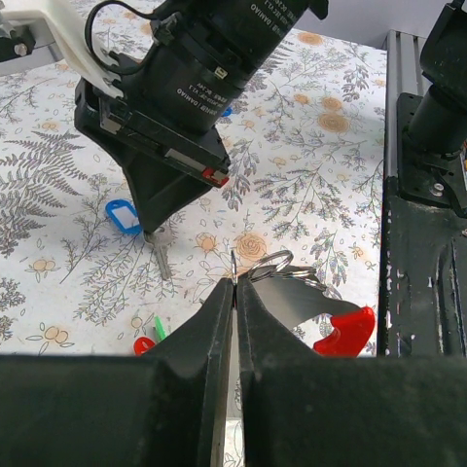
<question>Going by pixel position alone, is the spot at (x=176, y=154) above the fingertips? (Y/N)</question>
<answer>Y</answer>
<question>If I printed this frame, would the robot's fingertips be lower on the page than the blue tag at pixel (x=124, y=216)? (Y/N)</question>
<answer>Y</answer>
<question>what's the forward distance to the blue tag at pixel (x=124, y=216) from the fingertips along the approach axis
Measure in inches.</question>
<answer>about 5.8in</answer>
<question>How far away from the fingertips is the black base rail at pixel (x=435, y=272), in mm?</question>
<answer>about 253mm</answer>
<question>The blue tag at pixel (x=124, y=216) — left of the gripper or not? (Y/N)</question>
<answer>Y</answer>
